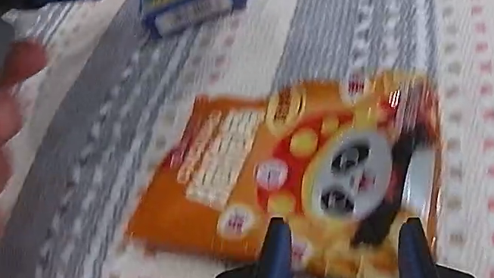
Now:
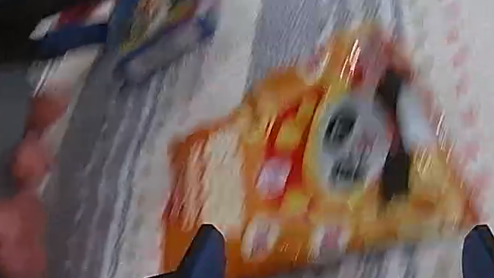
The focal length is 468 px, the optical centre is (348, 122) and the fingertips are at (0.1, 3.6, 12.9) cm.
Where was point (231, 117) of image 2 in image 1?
[259, 102]
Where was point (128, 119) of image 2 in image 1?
[153, 68]
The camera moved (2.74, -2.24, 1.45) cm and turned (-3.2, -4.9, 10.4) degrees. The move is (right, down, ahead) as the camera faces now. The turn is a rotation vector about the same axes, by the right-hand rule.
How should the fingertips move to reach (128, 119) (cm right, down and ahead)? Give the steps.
Match in image 1: (153, 68)
Lens distortion: too large to triangulate
Depth by eye ≈ 23.2 cm
Right of the camera ≈ -11.9 cm
Down from the camera ≈ -0.2 cm
Offset = (right, down, depth) - fingertips = (-11.9, -0.2, 23.2) - (0.1, 3.6, 12.9) = (-12.0, -3.8, 10.3) cm
Would the fingertips close on that exact spot? no
